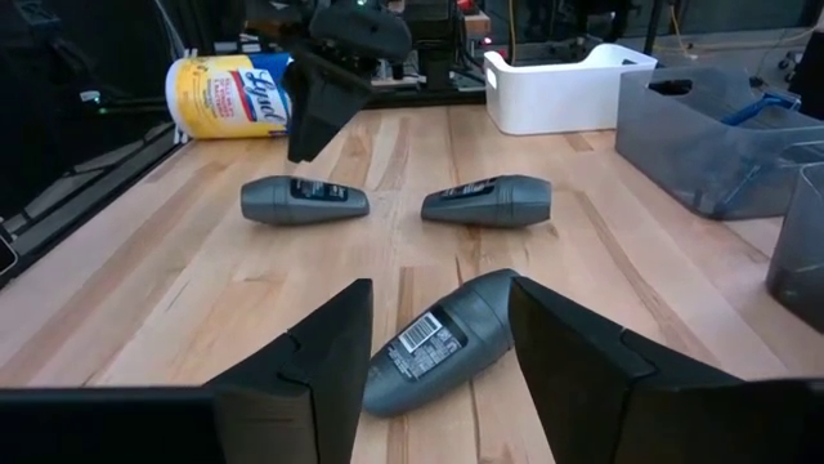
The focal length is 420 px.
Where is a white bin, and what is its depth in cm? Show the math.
Location: (547, 98)
Edge pixels: (570, 63), (574, 130)
Span in pixels = sqrt((574 - 570)^2 + (130 - 63)^2) = 67 px
True span: about 8.2 cm
Depth = focal length * true span / span in pixels = 420 * 8.2 / 67 = 51.4 cm
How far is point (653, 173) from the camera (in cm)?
41.5
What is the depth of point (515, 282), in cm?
10.5
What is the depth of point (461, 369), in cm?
21.7
